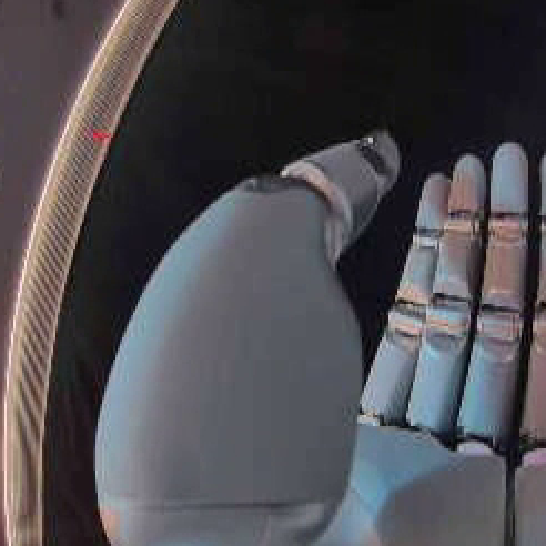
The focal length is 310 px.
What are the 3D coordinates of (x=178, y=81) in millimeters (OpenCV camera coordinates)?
(-431, -640, 1183)

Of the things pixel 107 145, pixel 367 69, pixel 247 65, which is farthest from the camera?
pixel 107 145

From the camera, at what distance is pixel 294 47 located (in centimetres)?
87.8

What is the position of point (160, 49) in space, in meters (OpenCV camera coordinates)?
(-0.605, -0.867, 1.330)

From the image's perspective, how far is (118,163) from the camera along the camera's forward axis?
1332mm

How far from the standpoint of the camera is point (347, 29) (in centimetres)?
78.2

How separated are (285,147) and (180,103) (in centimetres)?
57.5

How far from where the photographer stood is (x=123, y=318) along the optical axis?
1142mm

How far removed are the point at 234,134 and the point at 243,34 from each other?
0.37 meters

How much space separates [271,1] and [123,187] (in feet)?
2.89

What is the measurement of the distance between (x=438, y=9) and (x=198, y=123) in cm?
85.5

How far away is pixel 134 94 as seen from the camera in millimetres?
1384

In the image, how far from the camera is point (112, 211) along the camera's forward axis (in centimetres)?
129.6

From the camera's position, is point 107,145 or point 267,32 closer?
point 267,32

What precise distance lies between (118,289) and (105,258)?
173 mm

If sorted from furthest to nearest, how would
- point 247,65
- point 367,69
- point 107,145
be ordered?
point 107,145 > point 247,65 > point 367,69

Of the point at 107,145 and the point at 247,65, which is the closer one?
the point at 247,65

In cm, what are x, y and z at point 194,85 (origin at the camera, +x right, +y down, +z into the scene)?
(-33.8, -58.7, 111.7)

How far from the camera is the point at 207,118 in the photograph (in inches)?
40.71

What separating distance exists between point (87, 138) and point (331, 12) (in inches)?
49.84

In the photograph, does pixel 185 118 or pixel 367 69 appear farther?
pixel 185 118

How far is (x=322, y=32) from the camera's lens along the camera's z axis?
829 mm

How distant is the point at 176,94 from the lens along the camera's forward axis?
1.17 meters
